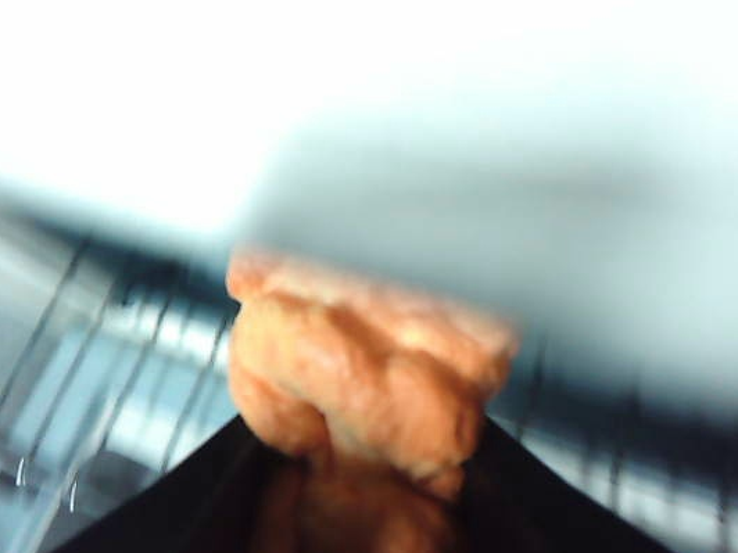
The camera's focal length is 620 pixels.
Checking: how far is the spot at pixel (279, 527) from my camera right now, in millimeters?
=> 93 mm
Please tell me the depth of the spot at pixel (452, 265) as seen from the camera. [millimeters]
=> 123 mm
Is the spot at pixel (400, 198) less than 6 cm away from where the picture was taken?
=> no
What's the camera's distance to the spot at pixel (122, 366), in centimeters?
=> 28.5 cm
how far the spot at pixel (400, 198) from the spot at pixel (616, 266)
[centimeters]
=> 3.9 cm
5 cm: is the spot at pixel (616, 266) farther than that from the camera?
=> yes
